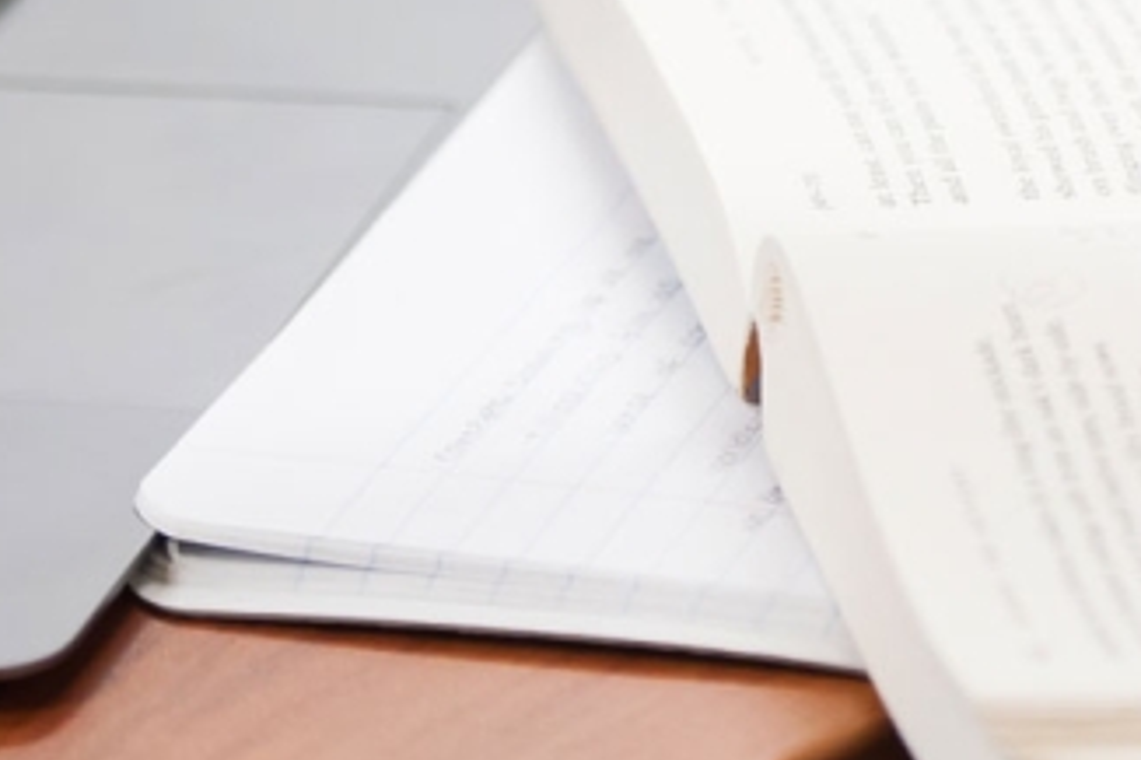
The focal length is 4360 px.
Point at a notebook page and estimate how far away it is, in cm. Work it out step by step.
Location: (505, 422)
Opposite edges: (260, 358), (778, 499)
Apparent size = √((778 - 260)² + (499 - 358)²) = 537 px
True size ≈ 6.7 cm
Depth = focal length · true size / apparent size = 4360 · 6.7 / 537 = 54.4 cm
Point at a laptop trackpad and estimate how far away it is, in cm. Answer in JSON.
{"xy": [78, 250], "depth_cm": 59.6}
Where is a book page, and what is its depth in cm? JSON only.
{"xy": [953, 29], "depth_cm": 59.0}
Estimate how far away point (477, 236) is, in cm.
58.8
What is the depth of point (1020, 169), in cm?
56.2
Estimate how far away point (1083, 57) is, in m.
0.58
